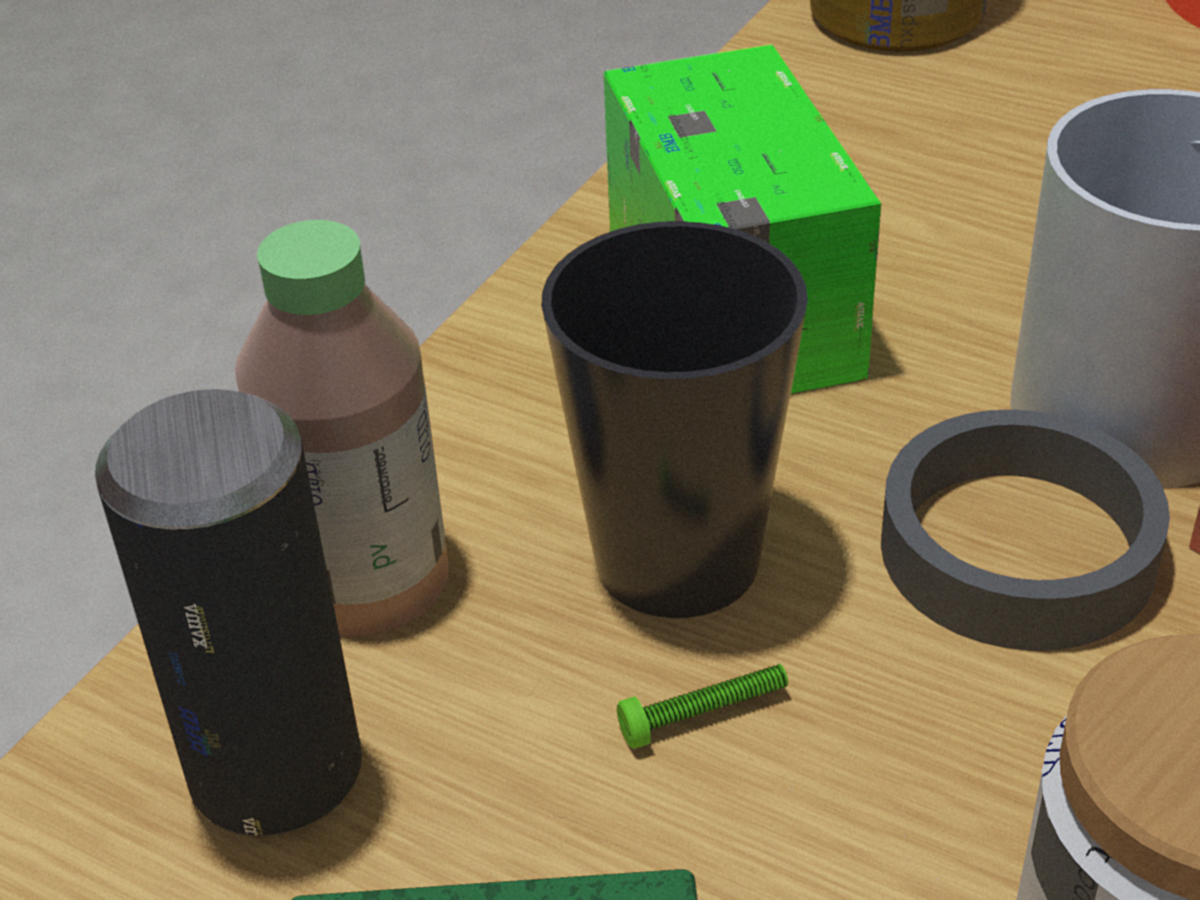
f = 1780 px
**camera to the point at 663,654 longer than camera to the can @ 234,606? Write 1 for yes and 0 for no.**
1

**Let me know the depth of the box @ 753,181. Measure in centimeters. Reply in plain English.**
The camera is 63.8 centimeters from the box @ 753,181.

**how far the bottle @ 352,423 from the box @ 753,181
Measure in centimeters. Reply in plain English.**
I get 19.0 centimeters.

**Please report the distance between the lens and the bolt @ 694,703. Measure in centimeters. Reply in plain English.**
Around 54.8 centimeters.

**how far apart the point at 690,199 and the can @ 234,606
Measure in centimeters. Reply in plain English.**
~24.9 centimeters

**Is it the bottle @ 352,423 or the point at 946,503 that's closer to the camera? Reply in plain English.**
Looks like the bottle @ 352,423.

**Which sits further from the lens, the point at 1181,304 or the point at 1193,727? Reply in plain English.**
It's the point at 1181,304.

